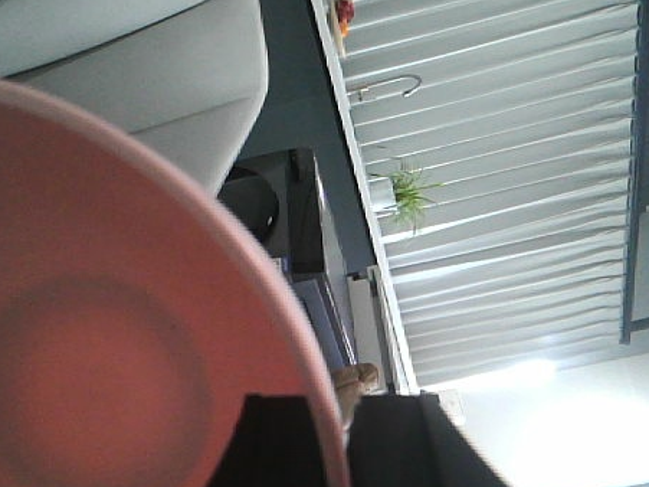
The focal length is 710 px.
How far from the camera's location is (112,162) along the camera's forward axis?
129 millimetres

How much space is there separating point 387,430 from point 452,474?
0.017 m

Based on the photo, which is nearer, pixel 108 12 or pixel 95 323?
pixel 95 323

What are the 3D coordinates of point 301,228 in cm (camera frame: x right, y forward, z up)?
(-6.3, 192.6, 4.1)

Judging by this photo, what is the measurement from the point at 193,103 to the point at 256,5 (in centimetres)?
18.2

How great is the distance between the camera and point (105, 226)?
0.147 m

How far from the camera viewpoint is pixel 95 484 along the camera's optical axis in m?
0.165

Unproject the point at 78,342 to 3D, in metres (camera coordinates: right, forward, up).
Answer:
(-0.056, 0.162, -0.022)

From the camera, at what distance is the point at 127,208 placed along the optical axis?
0.460ft

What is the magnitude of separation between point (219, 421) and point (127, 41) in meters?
0.927

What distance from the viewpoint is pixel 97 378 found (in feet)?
0.535

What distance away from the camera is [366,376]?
1647 millimetres

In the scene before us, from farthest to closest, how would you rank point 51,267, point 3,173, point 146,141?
point 146,141 → point 51,267 → point 3,173

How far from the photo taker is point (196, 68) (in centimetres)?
102.5

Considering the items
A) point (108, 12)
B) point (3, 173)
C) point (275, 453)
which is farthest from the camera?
point (108, 12)

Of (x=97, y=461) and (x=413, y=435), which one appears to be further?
(x=97, y=461)

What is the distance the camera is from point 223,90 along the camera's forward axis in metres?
1.047

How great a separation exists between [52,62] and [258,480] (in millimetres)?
997

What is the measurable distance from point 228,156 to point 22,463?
35.62 inches

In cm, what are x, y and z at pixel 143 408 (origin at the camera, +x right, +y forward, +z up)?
(-4.2, 16.3, -3.8)

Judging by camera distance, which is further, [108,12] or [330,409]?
[108,12]

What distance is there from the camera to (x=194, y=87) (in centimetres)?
103.2

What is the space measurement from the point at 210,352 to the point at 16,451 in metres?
0.053
